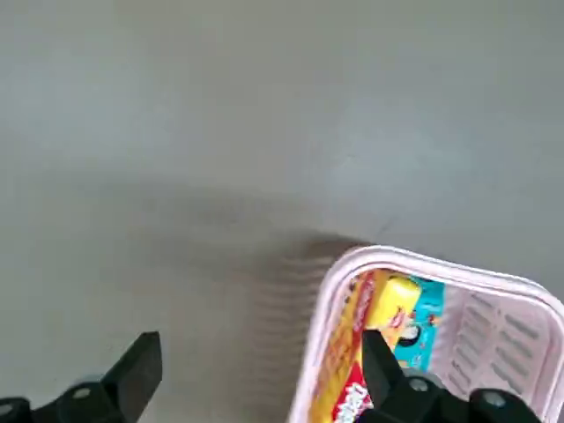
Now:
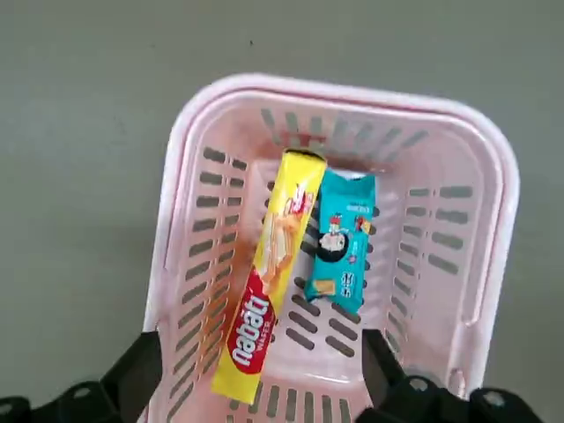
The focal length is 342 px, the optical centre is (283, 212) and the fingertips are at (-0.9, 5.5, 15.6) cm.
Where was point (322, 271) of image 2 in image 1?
[400, 353]
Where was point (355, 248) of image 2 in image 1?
[425, 337]
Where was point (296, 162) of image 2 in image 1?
[398, 289]
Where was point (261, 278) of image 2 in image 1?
[362, 372]
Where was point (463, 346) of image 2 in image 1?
out of view
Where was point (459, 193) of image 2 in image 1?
[524, 328]
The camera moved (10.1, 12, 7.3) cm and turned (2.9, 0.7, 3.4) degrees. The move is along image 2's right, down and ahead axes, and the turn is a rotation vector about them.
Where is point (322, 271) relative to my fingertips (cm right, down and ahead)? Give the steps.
Same point in image 1: (400, 353)
Lens distortion: small
Without the rotation = (400, 353) rotated by (-2.9, -0.7, -3.4) degrees = (407, 366)
Shift in y = 366 - 271 = 95 px
Pixels from centre = 366 - 212 = 154 px
Depth = (focal length * move down - pixels from centre * move ahead) / shift = (342 * 12 - 154 * 7.3) / 95 = (4104 - 1124.2) / 95 = 2979.8 / 95 = 31.4 cm
Right of the camera = (x - centre x) * depth / focal length = (322 - 283) * 31.4 / 342 = 3.6 cm
Down from the camera = (y - centre y) * depth / focal length = (271 - 212) * 31.4 / 342 = 5.4 cm
Offset = (right, down, depth) - fingertips = (3.6, 5.4, 31.4) - (-0.9, 5.5, 15.6) = (4.5, -0.1, 15.8) cm
Between the fingers? no
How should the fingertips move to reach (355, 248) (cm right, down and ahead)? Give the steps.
Same point in image 1: (425, 337)
Lens distortion: small
Without the rotation = (425, 337) rotated by (-2.9, -0.7, -3.4) degrees = (431, 348)
Shift in y = 348 - 248 = 100 px
Pixels from centre = 348 - 212 = 136 px
Depth = (focal length * move down - pixels from centre * move ahead) / shift = (342 * 12 - 136 * 7.3) / 100 = (4104 - 992.8) / 100 = 3111.2 / 100 = 31.1 cm
Right of the camera = (x - centre x) * depth / focal length = (355 - 283) * 31.1 / 342 = 6.5 cm
Down from the camera = (y - centre y) * depth / focal length = (248 - 212) * 31.1 / 342 = 3.3 cm
Offset = (right, down, depth) - fingertips = (6.5, 3.3, 31.1) - (-0.9, 5.5, 15.6) = (7.4, -2.2, 15.5) cm
Between the fingers? no
